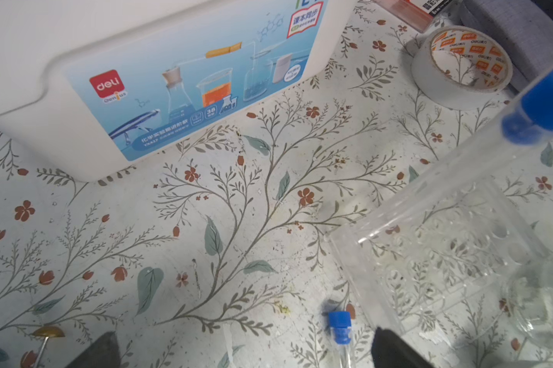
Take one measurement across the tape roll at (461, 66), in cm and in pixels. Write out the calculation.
True span ≈ 9.0 cm
Opposite edges: (432, 33), (487, 100)
Apparent span = √((487 - 432)² + (100 - 33)²) = 87 px
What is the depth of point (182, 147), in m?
0.249
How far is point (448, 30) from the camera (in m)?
0.287
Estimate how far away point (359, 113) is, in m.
0.271
